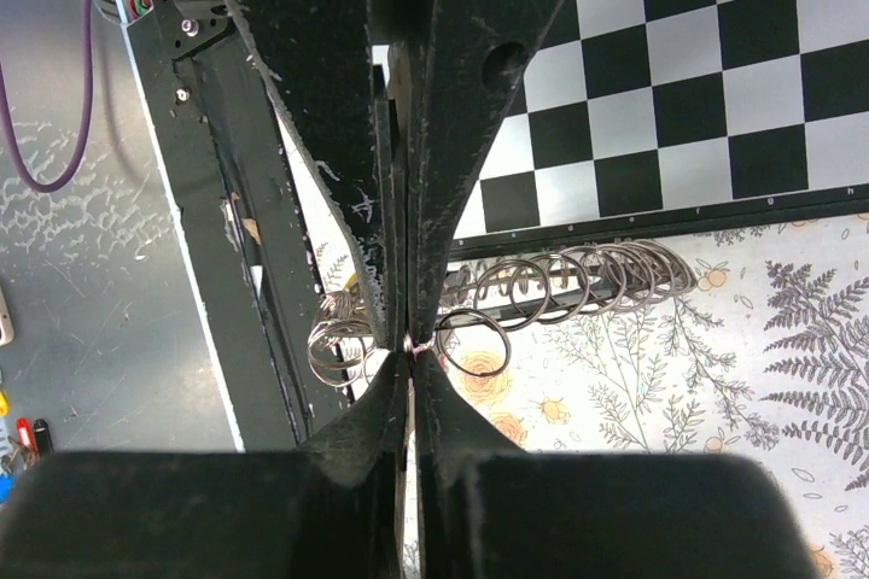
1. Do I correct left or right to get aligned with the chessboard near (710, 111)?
right
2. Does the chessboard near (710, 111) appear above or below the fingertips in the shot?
above
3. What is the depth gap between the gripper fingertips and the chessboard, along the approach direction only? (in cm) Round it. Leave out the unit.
18
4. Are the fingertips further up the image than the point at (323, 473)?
yes
